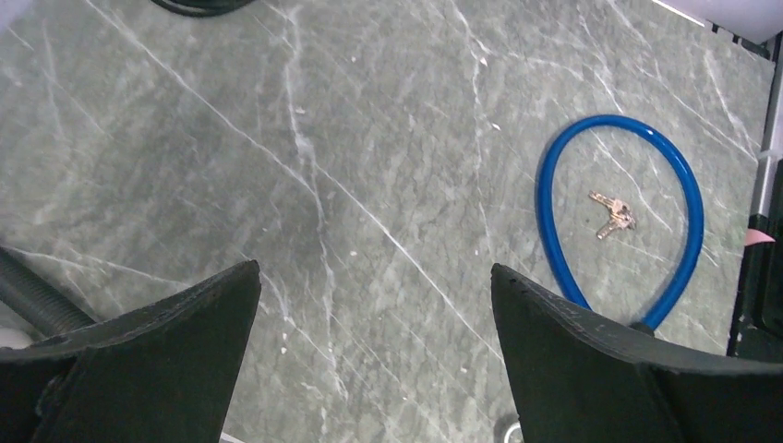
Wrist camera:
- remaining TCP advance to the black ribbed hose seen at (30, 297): 2.0 in
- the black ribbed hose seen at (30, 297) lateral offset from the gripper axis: 9.6 in to the left
